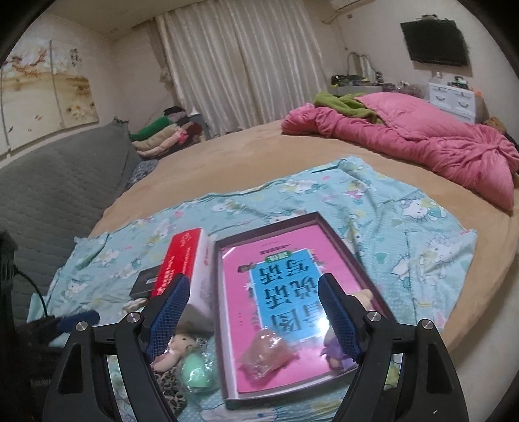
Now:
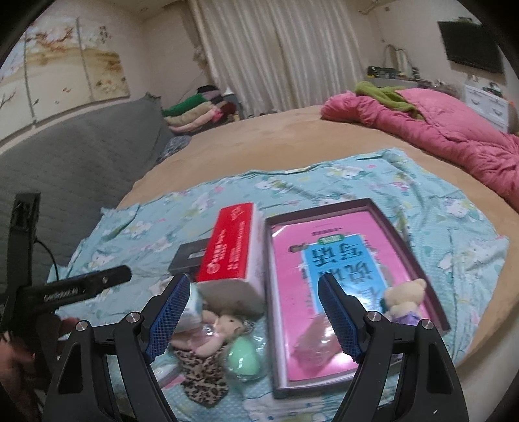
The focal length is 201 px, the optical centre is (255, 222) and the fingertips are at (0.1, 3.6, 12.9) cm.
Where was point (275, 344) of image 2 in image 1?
[223, 359]
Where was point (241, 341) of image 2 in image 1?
[192, 357]
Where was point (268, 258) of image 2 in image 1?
[217, 279]
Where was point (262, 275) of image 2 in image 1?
[208, 297]
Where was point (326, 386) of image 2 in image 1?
[275, 398]
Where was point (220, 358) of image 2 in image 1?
[175, 373]
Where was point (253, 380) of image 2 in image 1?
[206, 392]
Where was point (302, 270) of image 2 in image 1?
[249, 289]
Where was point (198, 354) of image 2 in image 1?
[156, 370]
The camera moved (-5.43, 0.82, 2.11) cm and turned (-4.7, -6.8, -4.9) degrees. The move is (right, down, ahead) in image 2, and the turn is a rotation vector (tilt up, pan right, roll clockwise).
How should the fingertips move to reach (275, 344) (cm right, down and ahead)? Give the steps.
In image 1: (223, 359)
Lens distortion: too large to triangulate
Estimated depth ≈ 20.5 cm
Right of the camera ≈ 2.3 cm
Down from the camera ≈ 14.4 cm
From the fingertips = (right, down, depth) - fingertips = (2.3, 14.4, 20.5) - (0.1, 3.6, 12.9) = (2.2, 10.8, 7.6) cm
Would the fingertips close on that exact spot? no
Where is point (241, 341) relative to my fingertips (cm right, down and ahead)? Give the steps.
In image 1: (192, 357)
Lens distortion: too large to triangulate
Estimated depth ≈ 21.5 cm
Right of the camera ≈ -1.8 cm
Down from the camera ≈ 14.7 cm
From the fingertips = (right, down, depth) - fingertips = (-1.8, 14.7, 21.5) - (0.1, 3.6, 12.9) = (-1.9, 11.1, 8.6) cm
Would the fingertips close on that exact spot? no
